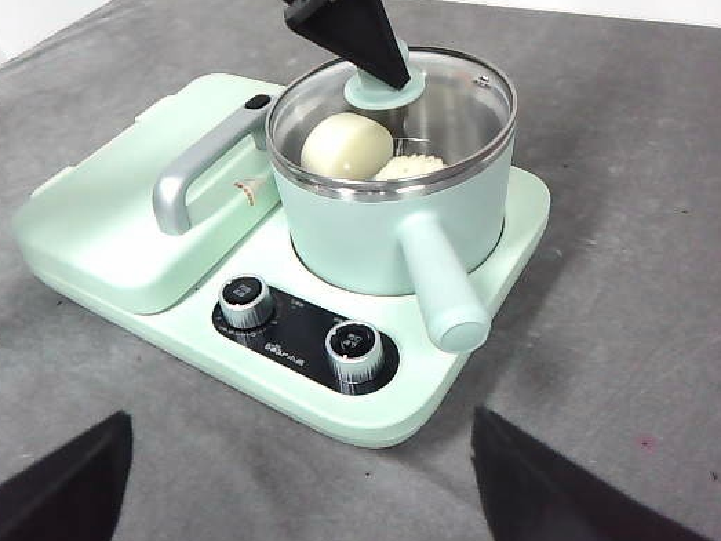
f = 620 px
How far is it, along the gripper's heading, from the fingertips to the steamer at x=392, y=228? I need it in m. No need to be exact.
0.24 metres
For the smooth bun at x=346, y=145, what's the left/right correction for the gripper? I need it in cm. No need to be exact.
3 centimetres to the right
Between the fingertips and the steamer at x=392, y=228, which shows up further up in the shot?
The steamer at x=392, y=228
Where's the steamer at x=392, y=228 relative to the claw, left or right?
Right
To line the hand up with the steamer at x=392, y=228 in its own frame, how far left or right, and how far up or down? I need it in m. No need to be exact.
0.05 metres to the right and 0.03 metres down
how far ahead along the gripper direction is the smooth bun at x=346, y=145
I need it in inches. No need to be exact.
12 inches
